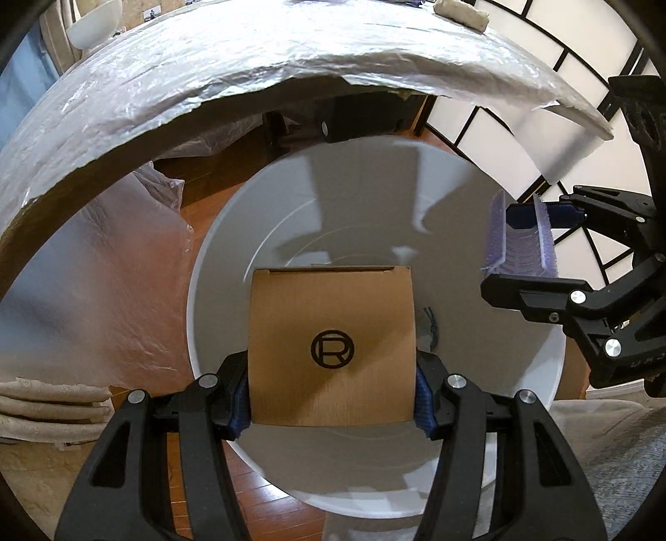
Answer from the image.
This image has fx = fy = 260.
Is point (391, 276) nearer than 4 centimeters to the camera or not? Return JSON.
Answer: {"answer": false}
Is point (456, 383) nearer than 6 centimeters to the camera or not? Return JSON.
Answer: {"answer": false}
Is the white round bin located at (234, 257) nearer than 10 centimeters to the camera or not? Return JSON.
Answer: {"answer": false}
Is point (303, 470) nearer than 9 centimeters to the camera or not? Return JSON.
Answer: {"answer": false}
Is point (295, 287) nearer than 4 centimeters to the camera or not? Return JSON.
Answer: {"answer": false}
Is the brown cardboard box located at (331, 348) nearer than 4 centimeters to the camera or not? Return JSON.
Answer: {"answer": false}
